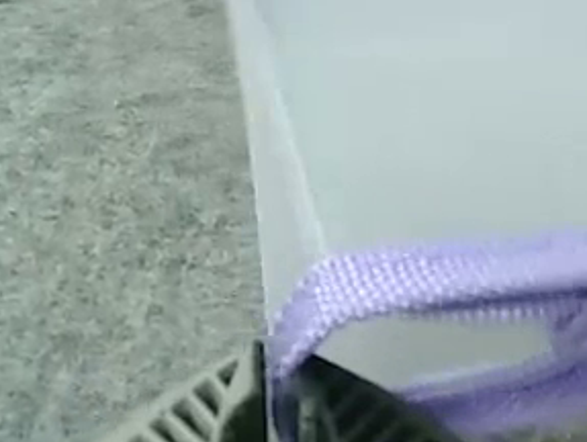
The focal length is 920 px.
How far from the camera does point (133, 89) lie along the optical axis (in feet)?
0.87

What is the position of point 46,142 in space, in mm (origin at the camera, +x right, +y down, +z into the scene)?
(-66, -21, 253)

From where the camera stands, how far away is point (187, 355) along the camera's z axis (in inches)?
8.62

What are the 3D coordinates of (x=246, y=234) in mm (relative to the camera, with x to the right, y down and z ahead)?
(-12, 3, 239)

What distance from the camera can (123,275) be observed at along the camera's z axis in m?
0.23

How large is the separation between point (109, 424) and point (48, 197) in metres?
0.07

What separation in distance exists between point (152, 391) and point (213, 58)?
10.6 centimetres

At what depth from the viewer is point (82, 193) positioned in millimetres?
244

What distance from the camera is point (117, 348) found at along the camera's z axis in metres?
0.22

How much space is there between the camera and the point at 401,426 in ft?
0.37

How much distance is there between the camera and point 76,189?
0.802 feet

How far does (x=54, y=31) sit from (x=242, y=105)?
0.201ft

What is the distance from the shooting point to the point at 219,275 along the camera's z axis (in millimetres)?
232

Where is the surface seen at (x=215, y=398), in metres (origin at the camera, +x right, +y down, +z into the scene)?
(-0.010, 0.022, 0.117)

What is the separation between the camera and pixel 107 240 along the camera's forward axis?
0.24 meters
